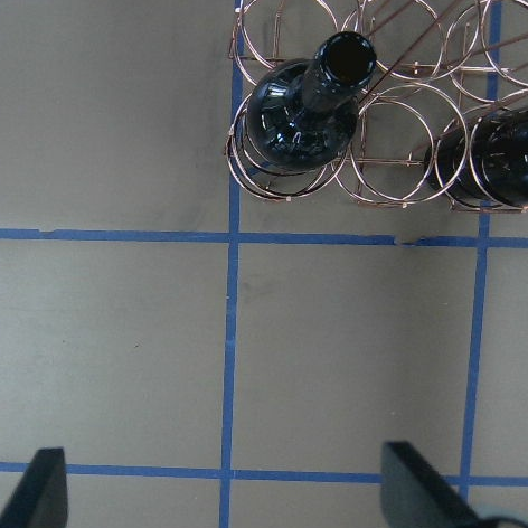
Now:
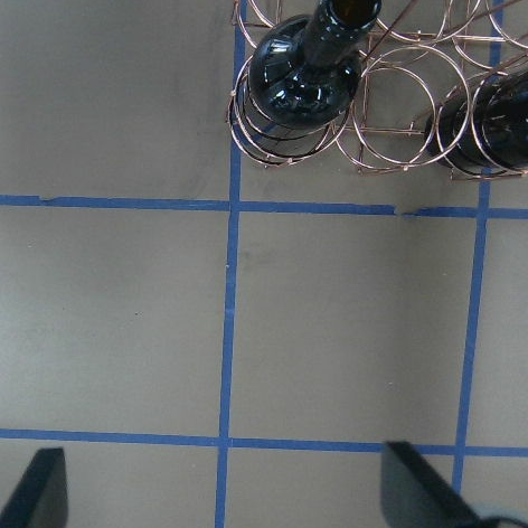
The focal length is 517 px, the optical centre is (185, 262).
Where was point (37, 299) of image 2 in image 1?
[37, 332]
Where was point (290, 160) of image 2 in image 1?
[288, 198]
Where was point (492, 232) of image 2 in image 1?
[493, 260]
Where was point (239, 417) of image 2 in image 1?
[242, 449]
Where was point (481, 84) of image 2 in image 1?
[479, 121]
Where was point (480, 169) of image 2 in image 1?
[479, 202]
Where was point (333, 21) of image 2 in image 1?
[329, 78]
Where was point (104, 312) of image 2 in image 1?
[104, 345]
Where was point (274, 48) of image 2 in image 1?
[272, 92]
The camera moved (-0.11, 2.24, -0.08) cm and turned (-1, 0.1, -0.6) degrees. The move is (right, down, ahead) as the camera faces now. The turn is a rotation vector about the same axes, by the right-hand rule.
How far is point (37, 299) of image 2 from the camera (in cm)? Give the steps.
Same point in image 1: (37, 332)
Lens distortion: small
Without the rotation = (37, 332) rotated by (1, -0.1, 0.6) degrees = (36, 321)
Shift in y = 321 - 299 = 22 px
Pixels from centre = 321 - 262 = 59 px
Depth = (focal length × move down - pixels from centre × move ahead) / shift = (517 × 2.24 - 59 × (-0.08)) / 22 = (1158.08 - (-4.72)) / 22 = 1162.8 / 22 = 52.9 cm
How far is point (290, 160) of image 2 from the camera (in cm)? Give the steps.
Same point in image 1: (288, 198)
Lens distortion: small
Without the rotation = (288, 198) rotated by (1, -0.1, 0.6) degrees = (288, 190)
Shift in y = 190 - 160 = 30 px
Pixels from centre = 190 - 262 = -72 px
Depth = (focal length × move down - pixels from centre × move ahead) / shift = (517 × 2.24 - (-72) × (-0.08)) / 30 = (1158.08 - 5.76) / 30 = 1152.32 / 30 = 38.4 cm
